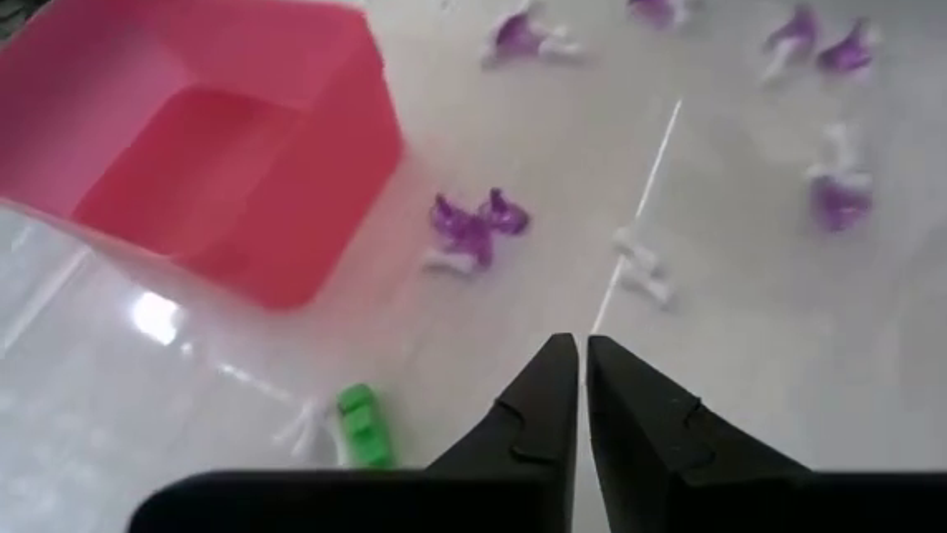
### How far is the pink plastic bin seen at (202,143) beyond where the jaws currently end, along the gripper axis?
0.203m.

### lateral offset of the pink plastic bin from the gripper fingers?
0.194m left.

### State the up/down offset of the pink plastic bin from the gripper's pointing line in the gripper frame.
0.018m up.

